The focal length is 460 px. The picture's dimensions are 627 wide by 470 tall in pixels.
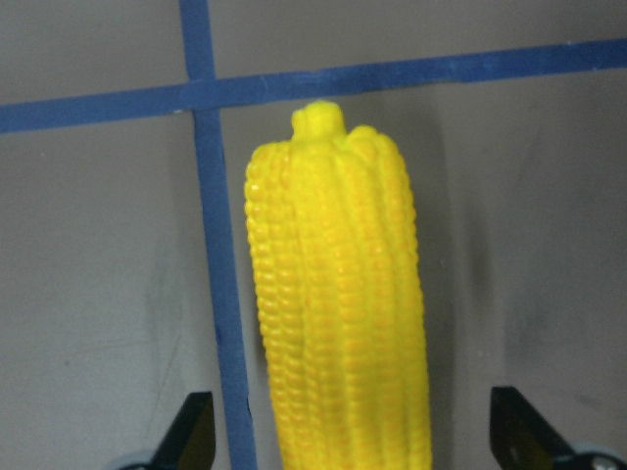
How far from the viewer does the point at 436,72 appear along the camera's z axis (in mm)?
158

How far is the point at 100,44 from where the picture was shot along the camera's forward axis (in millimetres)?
161

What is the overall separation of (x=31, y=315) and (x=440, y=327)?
151 millimetres

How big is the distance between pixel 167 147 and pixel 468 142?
0.351 feet

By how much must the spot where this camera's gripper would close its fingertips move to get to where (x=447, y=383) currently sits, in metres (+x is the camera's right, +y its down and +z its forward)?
(0.037, -0.004, 0.007)

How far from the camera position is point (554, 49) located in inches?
6.17

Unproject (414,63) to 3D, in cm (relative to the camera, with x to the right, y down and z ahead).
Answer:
(3.5, -6.0, 15.8)

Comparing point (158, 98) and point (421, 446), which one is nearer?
point (421, 446)

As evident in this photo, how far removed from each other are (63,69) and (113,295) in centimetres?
8.3

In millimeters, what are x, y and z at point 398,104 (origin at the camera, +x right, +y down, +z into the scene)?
(29, -46, 160)

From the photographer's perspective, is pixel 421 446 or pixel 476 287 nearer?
pixel 421 446

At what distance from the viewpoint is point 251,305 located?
6.56 inches

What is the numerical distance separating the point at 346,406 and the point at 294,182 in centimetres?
6.2

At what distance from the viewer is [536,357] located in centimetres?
16.6

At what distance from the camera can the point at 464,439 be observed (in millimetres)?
169

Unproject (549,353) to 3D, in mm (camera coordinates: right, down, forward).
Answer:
(86, 43, 166)

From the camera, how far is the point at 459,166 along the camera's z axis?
0.528 feet

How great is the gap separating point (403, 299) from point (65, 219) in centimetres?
12.5

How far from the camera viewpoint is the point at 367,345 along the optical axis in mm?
121

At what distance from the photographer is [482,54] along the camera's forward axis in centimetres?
15.7

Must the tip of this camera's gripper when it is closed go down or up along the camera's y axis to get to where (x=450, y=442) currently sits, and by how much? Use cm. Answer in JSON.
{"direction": "down", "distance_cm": 1.9}

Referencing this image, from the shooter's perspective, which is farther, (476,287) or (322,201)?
(476,287)

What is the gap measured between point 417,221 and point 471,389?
0.215ft

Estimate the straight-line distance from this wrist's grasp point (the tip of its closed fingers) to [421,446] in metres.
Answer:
0.04

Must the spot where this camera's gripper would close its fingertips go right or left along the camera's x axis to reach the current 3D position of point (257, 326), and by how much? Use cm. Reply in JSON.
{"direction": "left", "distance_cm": 3.3}
